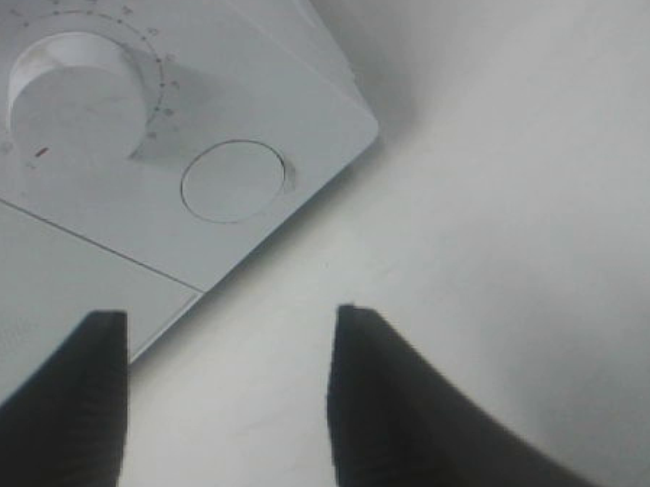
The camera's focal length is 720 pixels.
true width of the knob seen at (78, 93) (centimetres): 3.5
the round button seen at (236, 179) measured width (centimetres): 3.4
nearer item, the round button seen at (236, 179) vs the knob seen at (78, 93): knob
